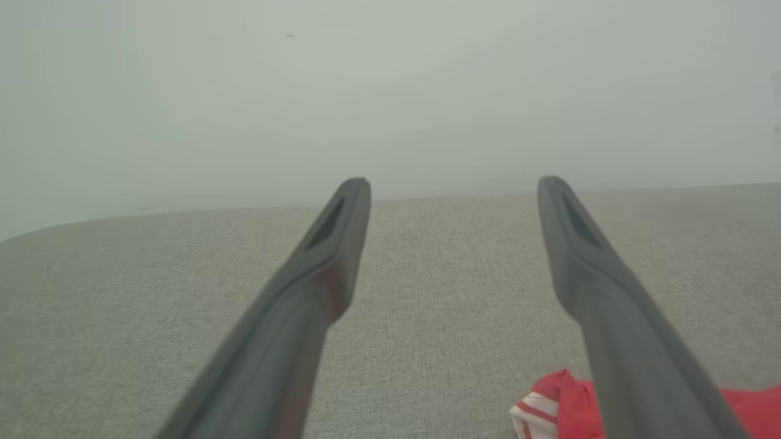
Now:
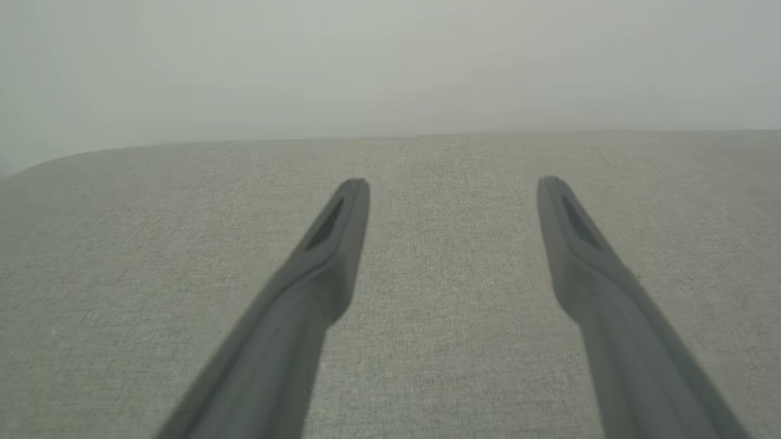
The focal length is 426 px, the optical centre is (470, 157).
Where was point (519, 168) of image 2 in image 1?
[492, 236]
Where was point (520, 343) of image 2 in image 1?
[490, 429]
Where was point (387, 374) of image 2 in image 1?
out of view
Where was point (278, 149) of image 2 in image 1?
[253, 221]
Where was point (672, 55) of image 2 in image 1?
[640, 113]
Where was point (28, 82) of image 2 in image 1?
[3, 149]
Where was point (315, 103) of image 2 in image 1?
[294, 166]
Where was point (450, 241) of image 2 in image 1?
[422, 319]
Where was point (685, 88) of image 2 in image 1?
[653, 144]
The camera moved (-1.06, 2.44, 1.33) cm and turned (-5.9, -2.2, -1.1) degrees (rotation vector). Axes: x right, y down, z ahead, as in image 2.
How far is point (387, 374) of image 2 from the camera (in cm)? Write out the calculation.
Match in image 1: out of view, so can't triangulate
Depth ≈ 21.3 cm
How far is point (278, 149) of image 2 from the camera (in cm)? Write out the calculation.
Match in image 1: (253, 221)
Lens distortion: small
Without the rotation = (253, 221) rotated by (5.9, 2.2, 1.1) degrees = (274, 172)
Parallax in y = 172 - 149 = 23 px
Pixels from centre = 172 - 157 = 15 px
Depth = (focal length * move down - pixels from centre * move ahead) / parallax = (426 * 2.44 - 15 * 1.33) / 23 = (1039.44 - 19.95) / 23 = 1019.49 / 23 = 44.3 cm
